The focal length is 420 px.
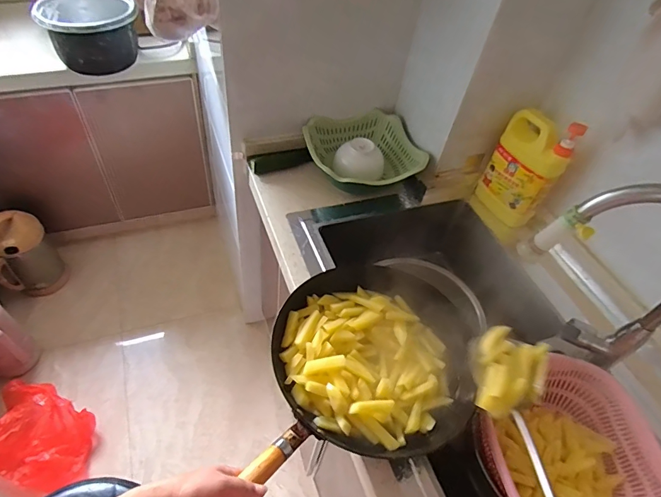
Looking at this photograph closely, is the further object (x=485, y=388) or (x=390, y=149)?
(x=390, y=149)

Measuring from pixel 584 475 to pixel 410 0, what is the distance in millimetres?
920

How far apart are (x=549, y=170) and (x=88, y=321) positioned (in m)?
1.51

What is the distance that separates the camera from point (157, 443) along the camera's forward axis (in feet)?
4.09

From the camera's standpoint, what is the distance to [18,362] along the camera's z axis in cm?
127.4

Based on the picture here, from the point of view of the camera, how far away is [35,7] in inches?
42.74

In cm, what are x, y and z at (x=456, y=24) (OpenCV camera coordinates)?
(24.1, -42.8, 85.6)

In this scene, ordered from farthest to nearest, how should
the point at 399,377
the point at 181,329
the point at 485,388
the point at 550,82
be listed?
1. the point at 181,329
2. the point at 550,82
3. the point at 399,377
4. the point at 485,388

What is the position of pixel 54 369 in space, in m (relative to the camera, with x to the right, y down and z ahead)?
(-0.944, 0.415, 1.347)

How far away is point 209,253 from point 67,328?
23.57 inches

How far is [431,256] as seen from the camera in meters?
1.06

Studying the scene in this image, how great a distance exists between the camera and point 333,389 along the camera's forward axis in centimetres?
60.6

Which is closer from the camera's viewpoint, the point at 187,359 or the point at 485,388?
the point at 485,388

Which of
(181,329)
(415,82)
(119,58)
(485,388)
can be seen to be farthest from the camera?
(181,329)

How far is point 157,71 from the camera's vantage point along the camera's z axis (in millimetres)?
1336

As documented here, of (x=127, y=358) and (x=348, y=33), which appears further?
(x=127, y=358)

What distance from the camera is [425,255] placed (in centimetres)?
106.7

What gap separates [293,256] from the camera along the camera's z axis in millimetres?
846

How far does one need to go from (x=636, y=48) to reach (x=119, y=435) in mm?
1547

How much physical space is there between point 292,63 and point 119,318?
1138 millimetres

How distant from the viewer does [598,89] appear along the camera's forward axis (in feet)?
2.70

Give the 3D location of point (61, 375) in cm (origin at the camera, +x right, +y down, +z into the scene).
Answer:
(-91.4, 43.2, 133.8)

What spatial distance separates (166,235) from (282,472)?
3.533 feet
